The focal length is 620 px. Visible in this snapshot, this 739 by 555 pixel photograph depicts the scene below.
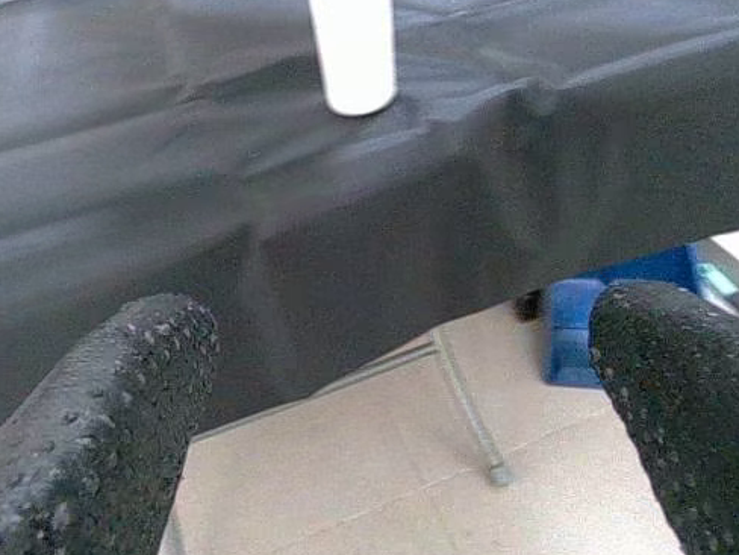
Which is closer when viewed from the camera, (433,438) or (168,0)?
(168,0)

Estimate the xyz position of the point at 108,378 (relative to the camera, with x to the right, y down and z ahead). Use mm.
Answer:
(-30, 11, 69)

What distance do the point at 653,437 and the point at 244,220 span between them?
19.9 centimetres

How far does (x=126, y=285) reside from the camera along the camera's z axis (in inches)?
9.13

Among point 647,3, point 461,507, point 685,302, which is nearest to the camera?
point 685,302

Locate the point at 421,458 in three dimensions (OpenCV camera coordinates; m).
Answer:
(0.079, 0.277, 0.952)

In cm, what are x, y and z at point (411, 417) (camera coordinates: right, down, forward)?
(6.7, 22.8, 101.5)

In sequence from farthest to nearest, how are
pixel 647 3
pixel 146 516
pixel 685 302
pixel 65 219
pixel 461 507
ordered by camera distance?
pixel 461 507
pixel 647 3
pixel 65 219
pixel 685 302
pixel 146 516

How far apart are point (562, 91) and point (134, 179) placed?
0.20m

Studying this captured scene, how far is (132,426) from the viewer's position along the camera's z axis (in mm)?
68

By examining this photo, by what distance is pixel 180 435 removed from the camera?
81mm

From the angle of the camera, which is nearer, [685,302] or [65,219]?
[685,302]

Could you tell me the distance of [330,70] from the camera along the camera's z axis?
0.29m

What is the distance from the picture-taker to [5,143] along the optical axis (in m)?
0.31

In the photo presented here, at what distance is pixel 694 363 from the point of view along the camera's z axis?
0.08m

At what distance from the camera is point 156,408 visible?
74mm

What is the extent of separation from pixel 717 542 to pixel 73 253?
239mm

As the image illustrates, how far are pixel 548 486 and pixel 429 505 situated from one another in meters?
0.17

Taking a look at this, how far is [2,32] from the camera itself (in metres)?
0.40

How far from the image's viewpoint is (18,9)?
0.43 metres

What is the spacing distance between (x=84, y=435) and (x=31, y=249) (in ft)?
0.71

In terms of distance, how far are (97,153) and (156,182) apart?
4.4 cm

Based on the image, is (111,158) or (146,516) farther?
(111,158)
